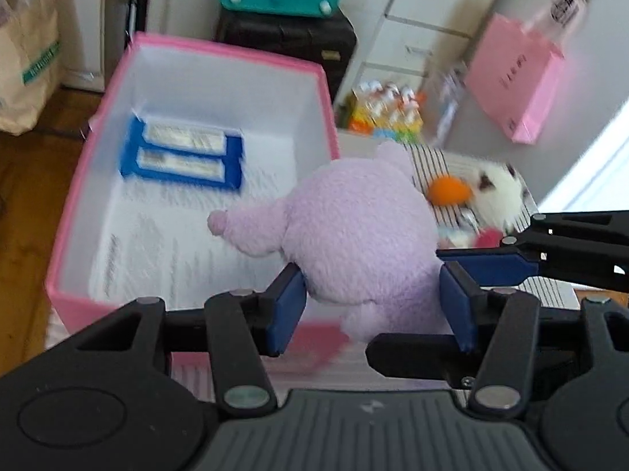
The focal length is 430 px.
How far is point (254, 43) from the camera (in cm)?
92.9
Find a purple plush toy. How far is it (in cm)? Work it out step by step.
Position in the image: (355, 225)
Edge pixels: (304, 180), (369, 338)
Span in the image = √((369 − 304)² + (338 − 180)²) = 171 px
Physical span ≈ 6.2 cm
Distance from the camera = focal length × physical span / span in the image = 430 × 6.2 / 171 = 15.6 cm
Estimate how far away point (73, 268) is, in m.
0.226
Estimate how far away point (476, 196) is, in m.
0.499
